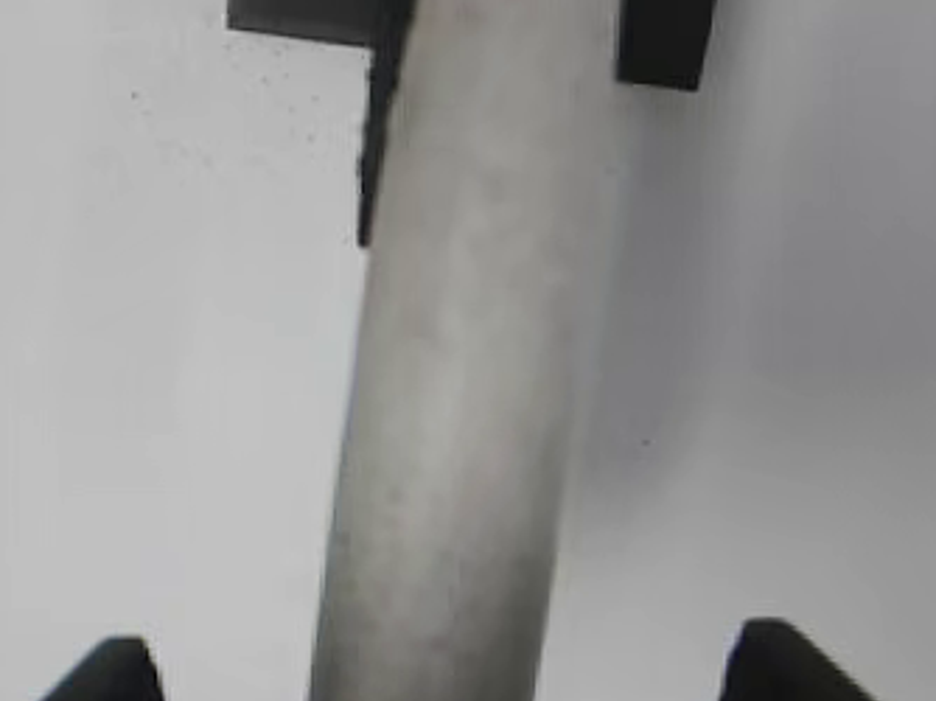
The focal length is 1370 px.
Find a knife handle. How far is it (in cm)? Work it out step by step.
Location: (455, 478)
Endpoints: (343, 448), (564, 485)
Size in the image = √((564 − 343)² + (485 − 448)²) = 224 px
Physical size ≈ 1.8 cm
Distance from the camera = focal length × physical size / size in the image = 1370 × 1.8 / 224 = 11.0 cm
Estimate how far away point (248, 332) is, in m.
0.250
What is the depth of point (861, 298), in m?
0.247
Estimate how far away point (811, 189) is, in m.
0.238
